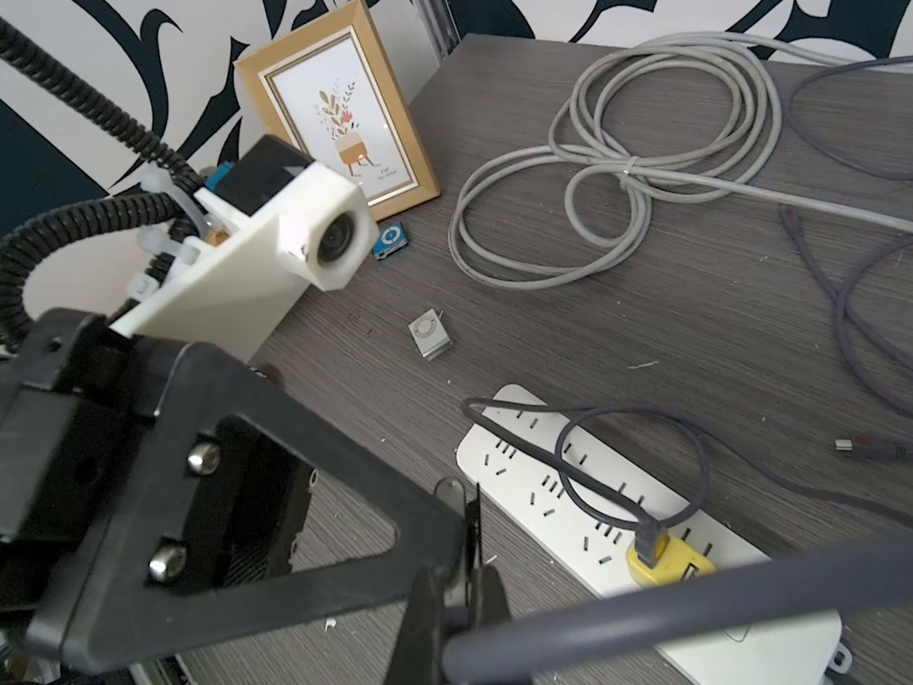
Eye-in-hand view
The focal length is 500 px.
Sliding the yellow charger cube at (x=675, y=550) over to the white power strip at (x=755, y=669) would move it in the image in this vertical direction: down.
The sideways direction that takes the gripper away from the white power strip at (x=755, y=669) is left.
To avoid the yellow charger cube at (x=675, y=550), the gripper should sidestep left.
